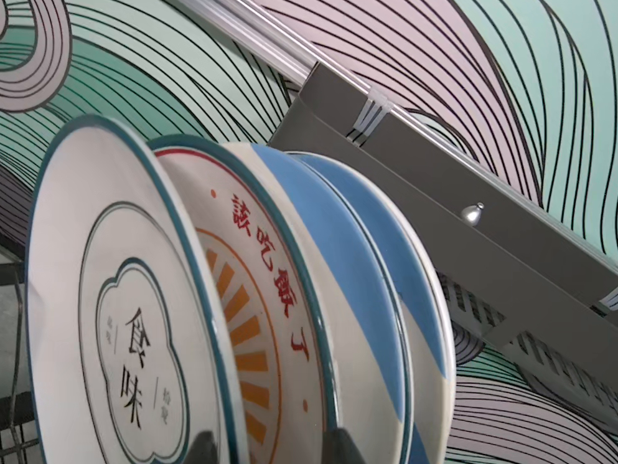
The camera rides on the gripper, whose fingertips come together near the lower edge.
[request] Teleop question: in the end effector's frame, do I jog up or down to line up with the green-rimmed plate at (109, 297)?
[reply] Shift down.
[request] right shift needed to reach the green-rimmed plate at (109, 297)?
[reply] no
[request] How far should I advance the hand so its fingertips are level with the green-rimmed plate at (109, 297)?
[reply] 9.0 centimetres more.
